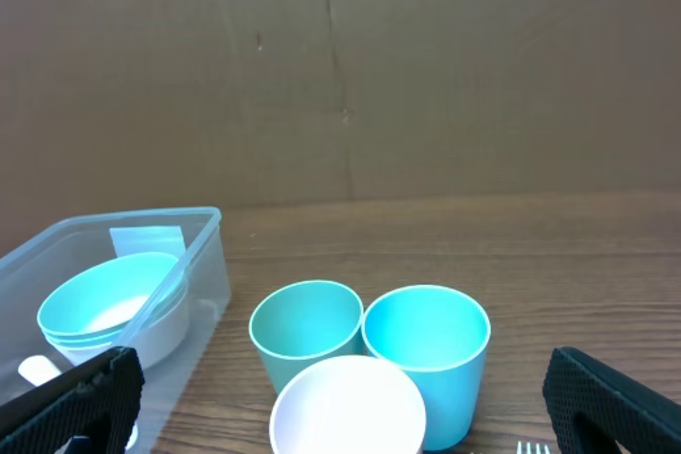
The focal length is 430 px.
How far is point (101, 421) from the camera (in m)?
0.082
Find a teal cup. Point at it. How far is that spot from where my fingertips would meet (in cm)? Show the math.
Where the fingertips would meet: at (336, 372), depth ≈ 9.5 cm
Teal cup: at (427, 330), depth ≈ 29.6 cm
Forward = object depth − fingertip depth = 29.6 − 9.5 = 20.1 cm
Right of the fingertips ≈ 6.3 cm
Down from the fingertips ≈ 4.4 cm
Distance = √(forward² + right² + down²) = √(20.1² + 6.3² + 4.4²) = 21.5 cm
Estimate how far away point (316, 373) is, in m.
0.233
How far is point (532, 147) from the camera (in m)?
0.558
